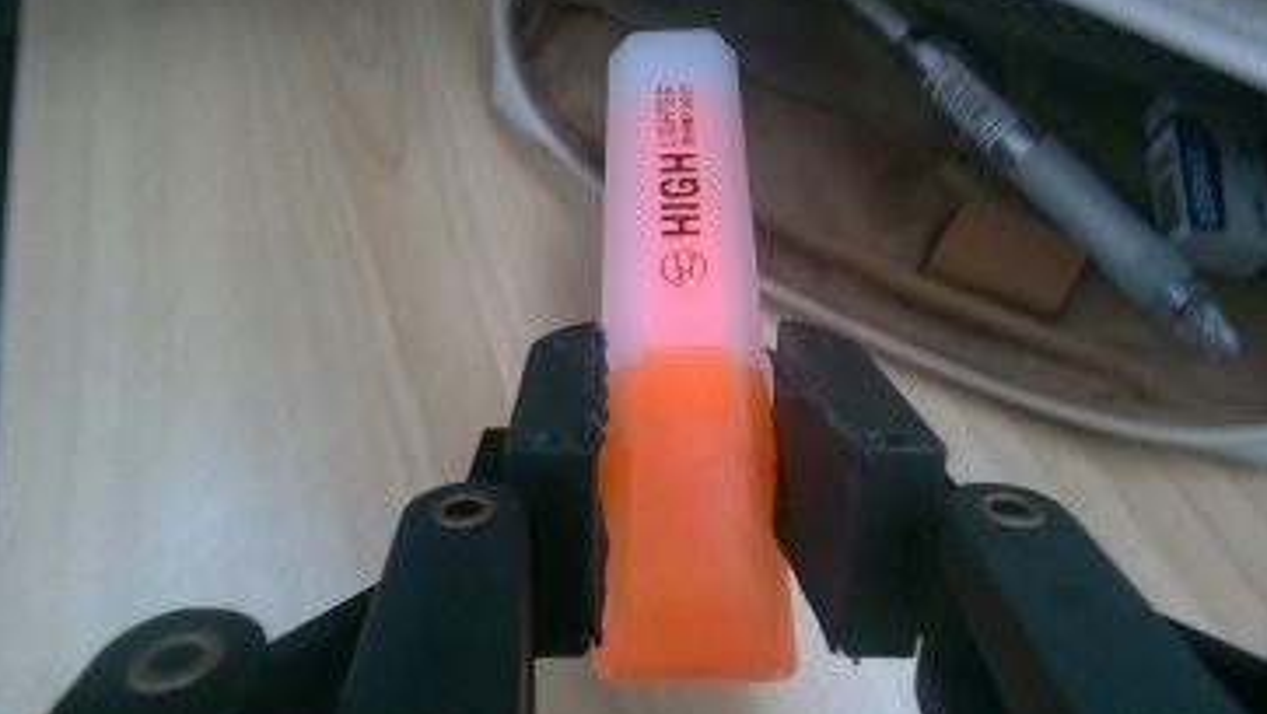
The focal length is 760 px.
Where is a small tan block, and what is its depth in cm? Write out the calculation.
Pixel: (1002, 253)
Endpoints: (946, 228), (1072, 279)
Size in the image = √((1072 - 946)² + (279 - 228)²) = 136 px
Physical size ≈ 2.6 cm
Depth = focal length × physical size / size in the image = 760 × 2.6 / 136 = 14.5 cm
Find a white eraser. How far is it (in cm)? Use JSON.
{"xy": [1212, 187], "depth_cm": 15.4}
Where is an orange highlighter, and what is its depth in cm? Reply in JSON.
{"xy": [684, 327], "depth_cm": 9.1}
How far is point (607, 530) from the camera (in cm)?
7.8
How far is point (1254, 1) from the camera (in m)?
0.108
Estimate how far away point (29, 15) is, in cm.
23.7
